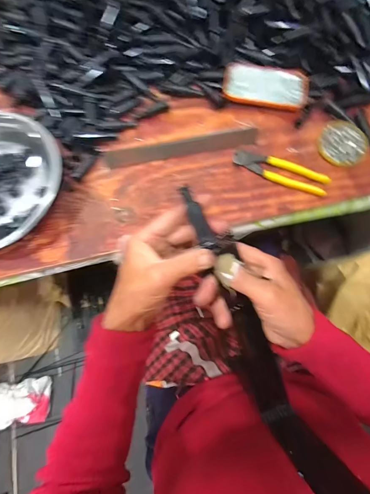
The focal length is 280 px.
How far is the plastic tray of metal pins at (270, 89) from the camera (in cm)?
52.3
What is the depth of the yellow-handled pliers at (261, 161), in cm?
47.7
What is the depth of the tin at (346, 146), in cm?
50.2
